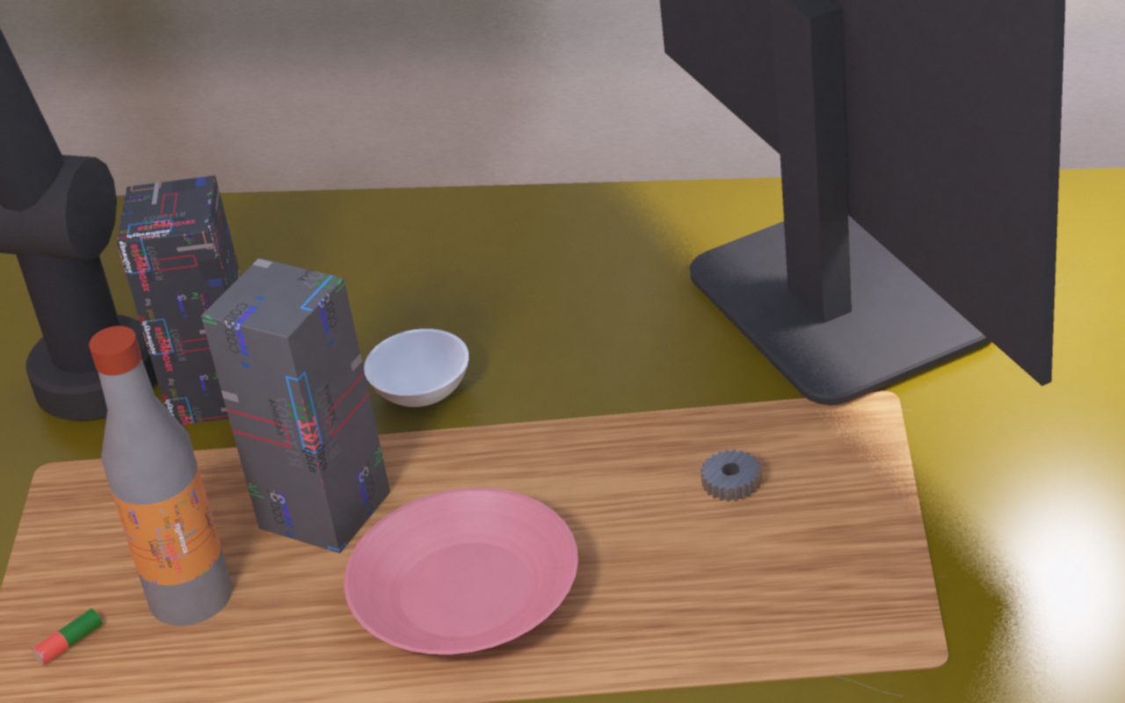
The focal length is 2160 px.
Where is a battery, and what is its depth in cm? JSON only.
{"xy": [67, 636], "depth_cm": 149.6}
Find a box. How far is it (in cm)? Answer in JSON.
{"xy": [298, 402], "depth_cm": 146.3}
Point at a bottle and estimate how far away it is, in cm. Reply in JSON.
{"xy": [157, 489], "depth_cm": 143.2}
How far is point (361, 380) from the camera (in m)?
1.522
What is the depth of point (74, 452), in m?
1.675
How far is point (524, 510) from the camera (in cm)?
153.3
